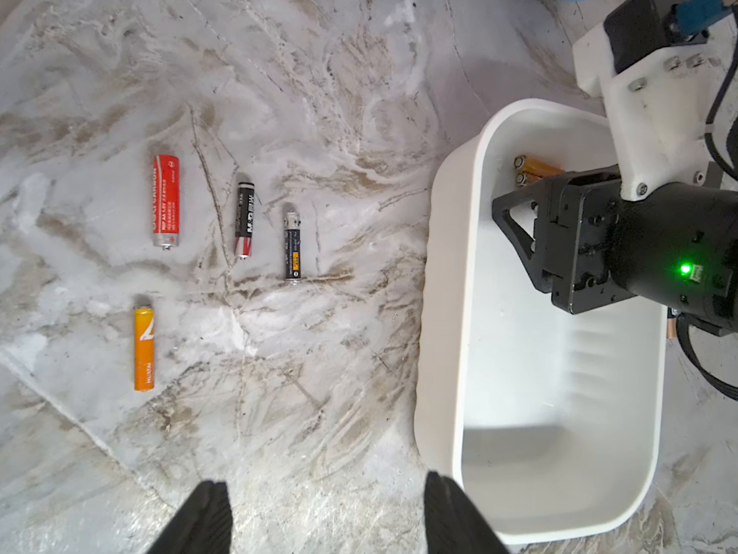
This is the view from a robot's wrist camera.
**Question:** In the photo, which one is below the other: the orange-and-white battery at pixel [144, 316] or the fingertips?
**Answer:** the fingertips

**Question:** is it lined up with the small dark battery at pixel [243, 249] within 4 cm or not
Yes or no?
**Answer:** no

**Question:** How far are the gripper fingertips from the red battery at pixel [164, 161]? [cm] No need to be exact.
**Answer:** approximately 19 cm

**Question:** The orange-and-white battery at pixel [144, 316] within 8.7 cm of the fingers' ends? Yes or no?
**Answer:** no

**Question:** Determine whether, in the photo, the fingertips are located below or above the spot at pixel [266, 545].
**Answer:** above

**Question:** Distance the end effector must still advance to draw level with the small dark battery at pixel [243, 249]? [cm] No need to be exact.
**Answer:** approximately 16 cm

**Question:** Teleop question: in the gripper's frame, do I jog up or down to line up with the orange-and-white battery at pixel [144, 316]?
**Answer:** down

